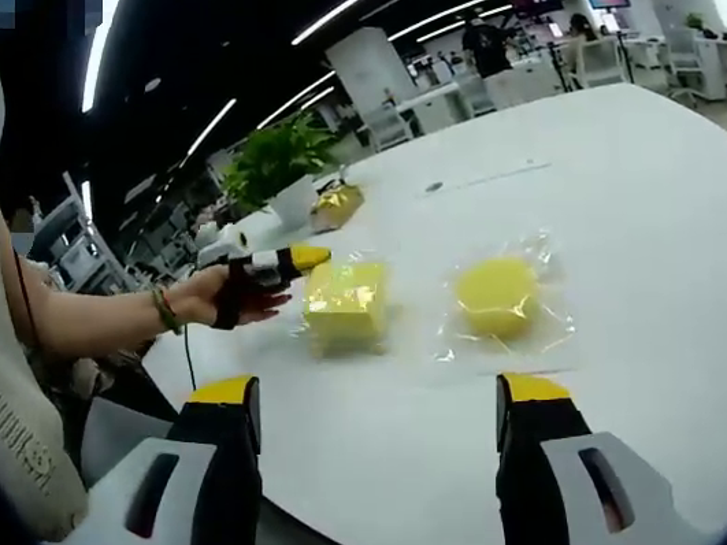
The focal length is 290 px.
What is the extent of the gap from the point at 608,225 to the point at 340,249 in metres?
0.474

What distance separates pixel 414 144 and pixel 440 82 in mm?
4764

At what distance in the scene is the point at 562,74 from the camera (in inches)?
78.40

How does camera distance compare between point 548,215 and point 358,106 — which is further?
point 358,106

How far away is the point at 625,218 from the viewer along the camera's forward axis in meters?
0.230

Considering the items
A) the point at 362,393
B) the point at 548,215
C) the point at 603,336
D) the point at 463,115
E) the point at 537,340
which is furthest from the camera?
the point at 463,115

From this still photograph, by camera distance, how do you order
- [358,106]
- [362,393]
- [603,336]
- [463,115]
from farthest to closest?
[358,106], [463,115], [362,393], [603,336]

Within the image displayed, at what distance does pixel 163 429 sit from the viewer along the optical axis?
12.20 inches

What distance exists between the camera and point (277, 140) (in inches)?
28.90

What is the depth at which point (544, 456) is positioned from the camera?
52 mm

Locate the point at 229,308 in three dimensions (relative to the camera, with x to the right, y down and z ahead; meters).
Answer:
(-0.172, 0.048, 0.342)

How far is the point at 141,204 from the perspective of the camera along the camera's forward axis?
4464mm

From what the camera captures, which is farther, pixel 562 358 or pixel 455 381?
pixel 455 381

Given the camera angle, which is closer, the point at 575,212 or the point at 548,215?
the point at 575,212

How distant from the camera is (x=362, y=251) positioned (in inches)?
20.67

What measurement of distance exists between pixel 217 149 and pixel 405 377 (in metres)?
5.928

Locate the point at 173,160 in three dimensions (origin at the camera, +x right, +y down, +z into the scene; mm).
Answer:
(-3856, -2144, 4565)

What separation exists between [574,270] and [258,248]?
0.946 meters

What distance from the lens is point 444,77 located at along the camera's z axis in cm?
438.7

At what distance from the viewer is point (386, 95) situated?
4605 mm

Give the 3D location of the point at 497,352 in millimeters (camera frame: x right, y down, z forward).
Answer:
(116, 72, 228)

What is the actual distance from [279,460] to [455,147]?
82.7cm

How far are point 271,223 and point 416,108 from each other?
2506 mm
